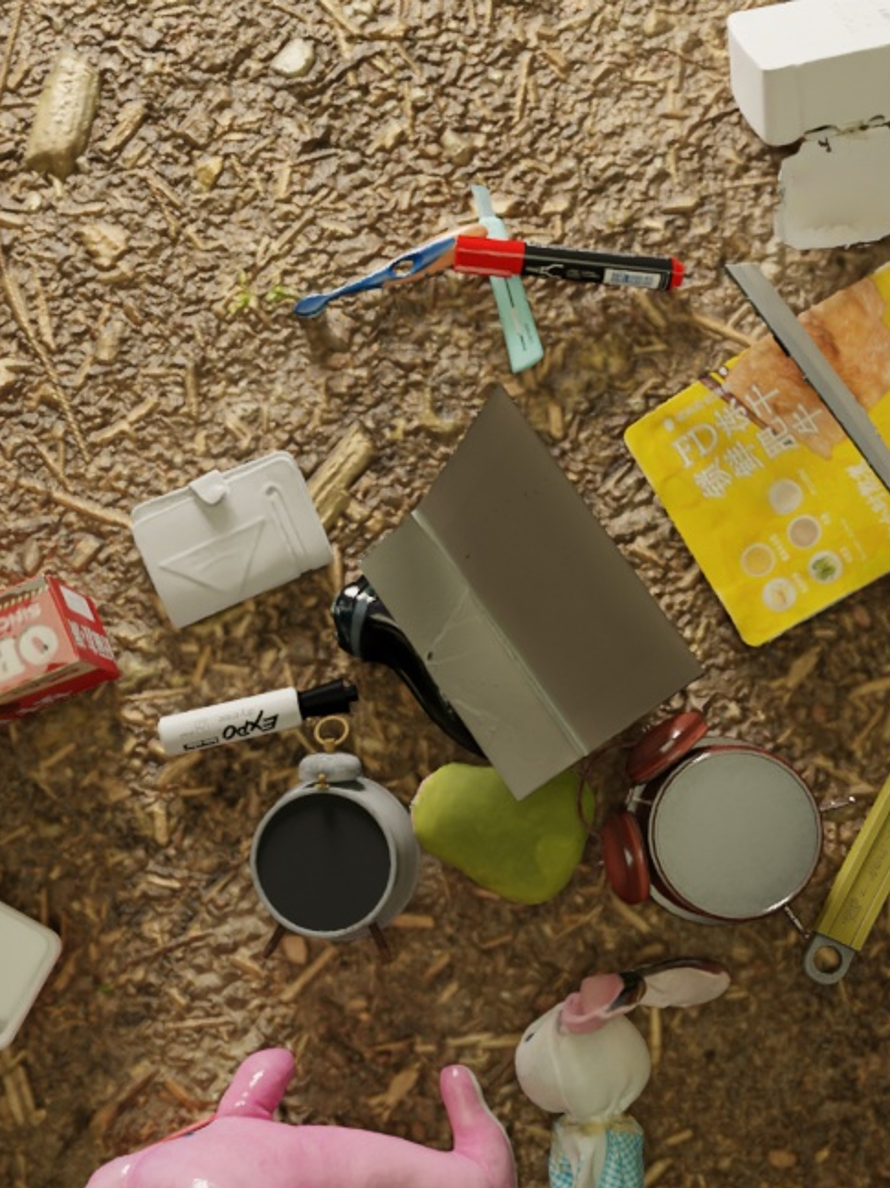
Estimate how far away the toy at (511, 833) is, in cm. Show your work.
Edge pixels: (409, 808), (593, 808)
Physical span parallel to the image plane: about 11.2 cm
Apparent span = 593 - 409 = 184 px
Focal length: about 1680 px
Distance = focal length * physical span / apparent span = 1680 * 11.2 / 184 = 102.3 cm
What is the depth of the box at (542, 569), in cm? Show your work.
Edge pixels: (436, 475), (658, 709)
Physical span parallel to the image plane: about 17.0 cm
Apparent span = sqrt((658 - 436)^2 + (709 - 475)^2) = 323 px
Distance = focal length * physical span / apparent span = 1680 * 17.0 / 323 = 88.4 cm
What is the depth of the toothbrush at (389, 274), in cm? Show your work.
Edge pixels: (299, 317), (485, 233)
Physical span parallel to the image plane: about 13.2 cm
Apparent span = sqrt((485 - 299)^2 + (317 - 233)^2) = 204 px
Distance = focal length * physical span / apparent span = 1680 * 13.2 / 204 = 108.7 cm
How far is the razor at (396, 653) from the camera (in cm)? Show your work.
Edge pixels: (354, 579), (480, 757)
Physical span parallel to the image plane: about 13.6 cm
Apparent span = sqrt((480 - 354)^2 + (757 - 579)^2) = 218 px
Distance = focal length * physical span / apparent span = 1680 * 13.6 / 218 = 104.8 cm
